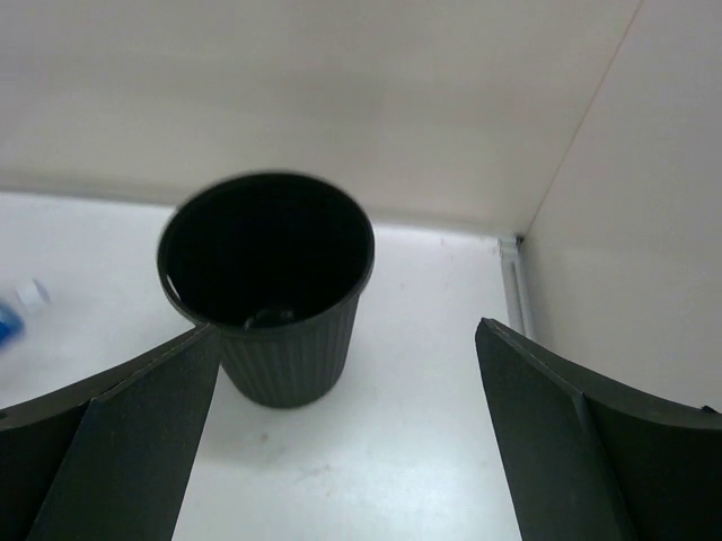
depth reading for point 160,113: 75.4 centimeters
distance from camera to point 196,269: 54.9 centimeters
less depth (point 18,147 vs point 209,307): point 209,307
